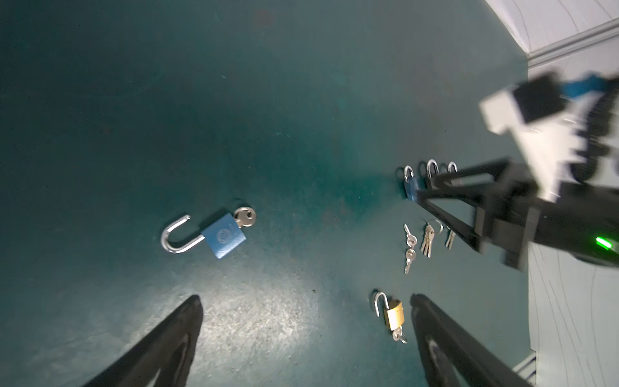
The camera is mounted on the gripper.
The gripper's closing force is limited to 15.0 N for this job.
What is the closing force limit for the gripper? The closing force limit is 15.0 N.
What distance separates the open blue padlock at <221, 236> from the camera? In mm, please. 163
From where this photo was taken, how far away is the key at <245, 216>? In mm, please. 179
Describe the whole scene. A dark green surface holds several padlocks and keys, including an open blue padlock with a key in it and a brass-coloured padlock. Two dark gripper fingers show at the bottom edge, and another black and white robot arm with a gripper reaches in from the right. A pale, creased covering is visible beyond the edge of the surface.
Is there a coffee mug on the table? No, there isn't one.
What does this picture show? It shows padlocks and keys laid out on a dark green surface, with a robot arm reaching in from the right.
